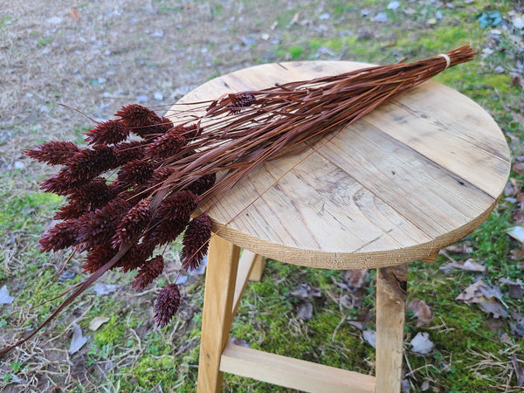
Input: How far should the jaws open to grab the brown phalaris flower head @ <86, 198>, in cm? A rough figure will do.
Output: Looks like 2 centimetres.
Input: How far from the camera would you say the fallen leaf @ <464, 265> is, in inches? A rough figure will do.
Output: About 34 inches.
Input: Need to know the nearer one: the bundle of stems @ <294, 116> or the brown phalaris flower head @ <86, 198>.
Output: The brown phalaris flower head is nearer the lens.
